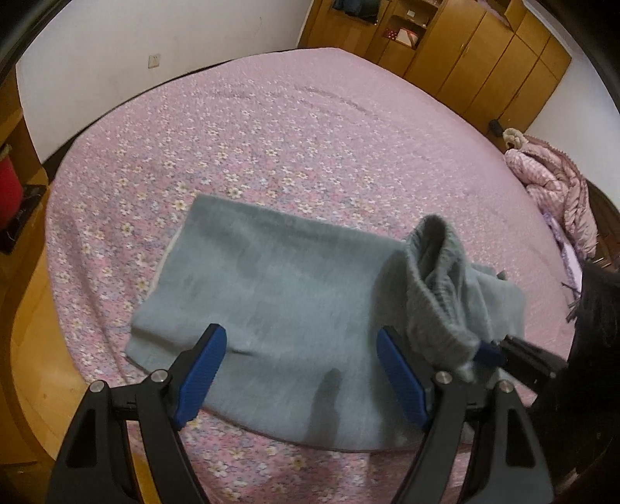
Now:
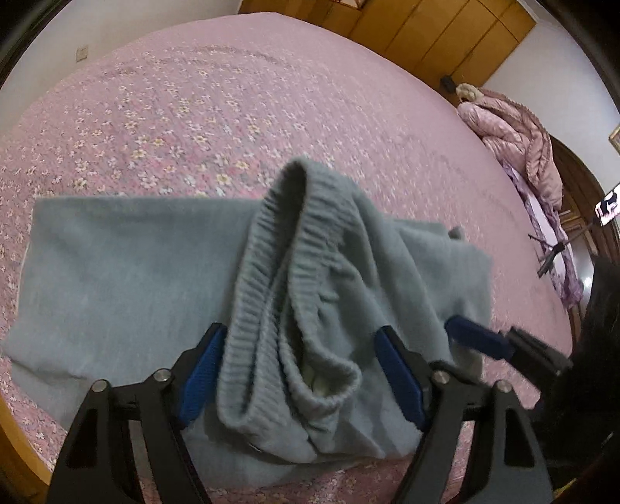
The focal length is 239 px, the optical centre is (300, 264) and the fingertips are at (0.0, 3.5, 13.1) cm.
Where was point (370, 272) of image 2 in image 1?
[458, 294]
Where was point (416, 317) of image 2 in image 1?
[480, 328]
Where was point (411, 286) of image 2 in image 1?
[477, 306]
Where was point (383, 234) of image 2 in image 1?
[465, 269]
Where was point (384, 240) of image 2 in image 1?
[466, 273]
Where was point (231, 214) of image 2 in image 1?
[375, 245]
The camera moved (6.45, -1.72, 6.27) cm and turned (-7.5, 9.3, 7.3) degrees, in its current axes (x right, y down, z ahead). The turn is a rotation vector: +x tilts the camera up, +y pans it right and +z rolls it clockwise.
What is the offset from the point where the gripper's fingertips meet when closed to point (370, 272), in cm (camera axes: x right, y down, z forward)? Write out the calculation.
Match in image 1: (458, 294)
Lens distortion: too large to triangulate
Depth ≈ 12.3 cm
Right of the camera = (x - centre x) × depth / focal length = (370 - 300) × 12.3 / 239 = 3.6 cm
Down from the camera = (y - centre y) × depth / focal length = (272 - 264) × 12.3 / 239 = 0.4 cm
Offset = (right, down, depth) - fingertips = (3.6, 0.4, 12.3) - (0.0, 3.5, 13.1) = (3.6, -3.1, -0.8) cm
Between the fingers? no
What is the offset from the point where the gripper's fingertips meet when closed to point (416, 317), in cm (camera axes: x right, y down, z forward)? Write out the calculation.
Match in image 1: (480, 328)
Lens distortion: too large to triangulate
Depth ≈ 13.0 cm
Right of the camera ≈ 7.0 cm
Down from the camera ≈ 3.2 cm
Offset = (right, down, depth) - fingertips = (7.0, 3.2, 13.0) - (0.0, 3.5, 13.1) = (7.0, -0.3, -0.1) cm
Between the fingers? no
